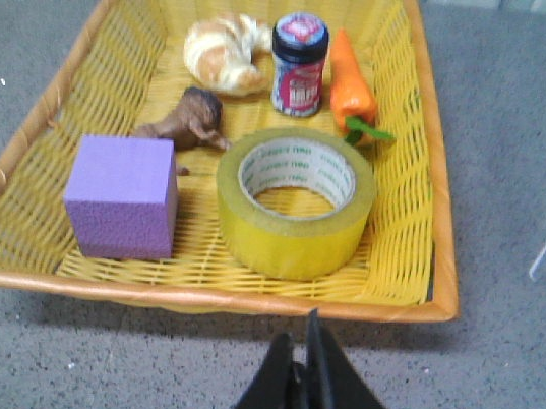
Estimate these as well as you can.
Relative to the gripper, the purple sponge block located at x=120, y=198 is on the left.
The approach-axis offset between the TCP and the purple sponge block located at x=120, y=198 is 19.6 cm.
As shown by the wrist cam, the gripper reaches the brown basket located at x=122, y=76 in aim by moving up.
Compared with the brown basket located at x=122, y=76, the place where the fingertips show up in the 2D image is lower.
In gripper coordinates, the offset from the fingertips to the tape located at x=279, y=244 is 1.4 cm to the left, 4.8 cm down and 19.7 cm forward.
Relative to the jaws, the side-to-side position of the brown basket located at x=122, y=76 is 16.0 cm to the left.
